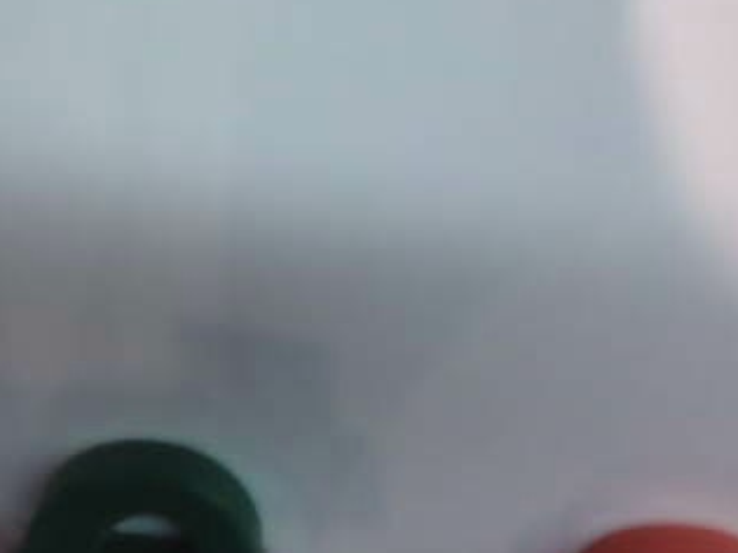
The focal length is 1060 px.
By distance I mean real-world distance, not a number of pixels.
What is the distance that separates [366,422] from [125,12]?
4.3 cm

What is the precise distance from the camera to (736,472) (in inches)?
4.00

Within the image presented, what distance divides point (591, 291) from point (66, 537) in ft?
0.171

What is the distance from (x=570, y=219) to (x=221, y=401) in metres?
0.035

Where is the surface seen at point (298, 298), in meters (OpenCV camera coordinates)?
(-0.006, 0.002, 0.095)

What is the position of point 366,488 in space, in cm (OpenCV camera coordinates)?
(0.0, 1.9, 10.2)

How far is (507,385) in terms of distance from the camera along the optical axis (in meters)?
0.098

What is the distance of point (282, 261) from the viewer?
93mm

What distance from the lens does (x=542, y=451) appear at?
0.330 ft

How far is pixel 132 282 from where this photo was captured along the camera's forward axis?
9.4cm

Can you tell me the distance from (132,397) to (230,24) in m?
0.036

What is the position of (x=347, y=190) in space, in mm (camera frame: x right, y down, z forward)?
(-2, -7, 91)

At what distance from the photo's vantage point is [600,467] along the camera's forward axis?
0.101 metres

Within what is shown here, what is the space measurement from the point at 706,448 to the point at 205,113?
0.053m

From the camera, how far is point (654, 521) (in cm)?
10.3

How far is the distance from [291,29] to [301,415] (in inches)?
1.39

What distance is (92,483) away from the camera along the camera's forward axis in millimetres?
97

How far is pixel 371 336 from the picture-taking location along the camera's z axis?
96mm
